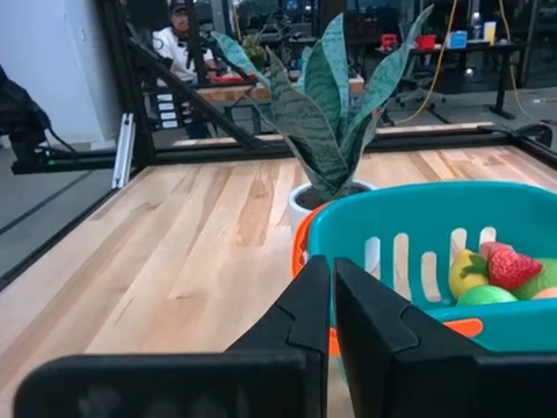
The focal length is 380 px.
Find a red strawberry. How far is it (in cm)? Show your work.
Pixel: (511, 265)
Opposite edges: (505, 288), (519, 255)
Size in the image = √((519 - 505)² + (288 - 255)²) = 36 px
Actual size ≈ 2.6 cm
Depth = focal length × actual size / size in the image = 380 × 2.6 / 36 = 27.4 cm
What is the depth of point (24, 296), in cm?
38.8
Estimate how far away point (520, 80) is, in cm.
365.4
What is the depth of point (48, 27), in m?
3.00
